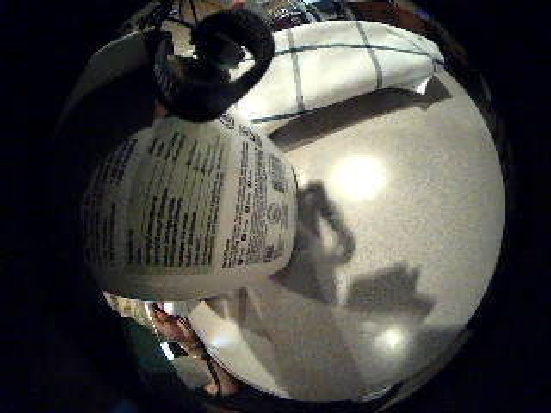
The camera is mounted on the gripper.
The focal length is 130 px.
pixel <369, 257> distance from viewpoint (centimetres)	6.0
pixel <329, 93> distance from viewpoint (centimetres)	6.7
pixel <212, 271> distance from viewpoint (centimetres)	4.2
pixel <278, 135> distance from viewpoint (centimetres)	13.0
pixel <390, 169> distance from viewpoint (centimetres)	6.3
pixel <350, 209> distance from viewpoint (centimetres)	7.4
